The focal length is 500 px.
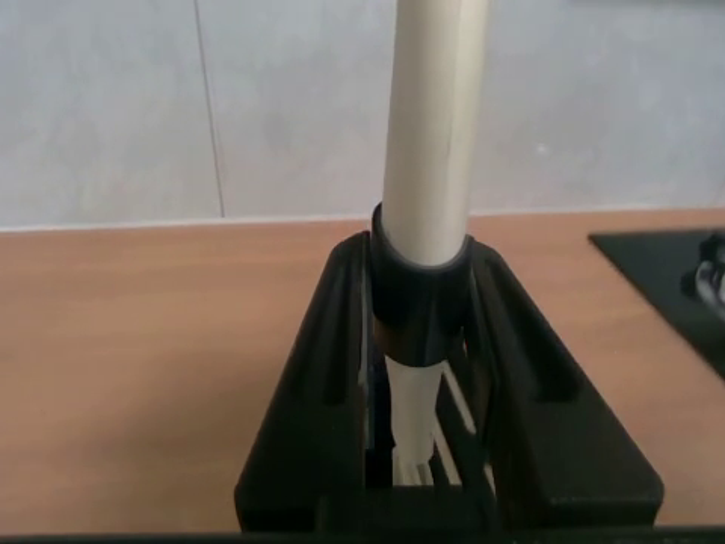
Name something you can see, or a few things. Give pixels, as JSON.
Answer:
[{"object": "handle", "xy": [435, 123]}]

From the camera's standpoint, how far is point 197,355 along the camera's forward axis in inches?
17.26

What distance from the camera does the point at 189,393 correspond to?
1.331 feet

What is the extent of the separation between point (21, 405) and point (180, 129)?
0.338 m

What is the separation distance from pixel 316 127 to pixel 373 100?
0.252 ft

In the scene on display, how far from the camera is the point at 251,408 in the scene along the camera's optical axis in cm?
40.0

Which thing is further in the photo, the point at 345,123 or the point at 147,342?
the point at 345,123

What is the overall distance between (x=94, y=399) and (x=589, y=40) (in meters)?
0.641

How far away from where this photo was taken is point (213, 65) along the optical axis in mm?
543

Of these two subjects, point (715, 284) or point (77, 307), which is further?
point (715, 284)

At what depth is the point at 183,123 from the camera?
577 millimetres

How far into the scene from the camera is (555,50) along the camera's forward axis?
57.8cm

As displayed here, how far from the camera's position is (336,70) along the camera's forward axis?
565mm

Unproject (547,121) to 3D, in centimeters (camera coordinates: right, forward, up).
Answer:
(24.3, 63.6, 19.7)

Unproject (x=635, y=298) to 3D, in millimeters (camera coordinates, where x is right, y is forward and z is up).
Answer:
(320, 563, -31)

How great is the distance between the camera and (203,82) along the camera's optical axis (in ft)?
1.813

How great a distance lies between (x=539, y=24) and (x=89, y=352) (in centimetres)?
58.0

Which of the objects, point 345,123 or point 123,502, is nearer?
point 123,502
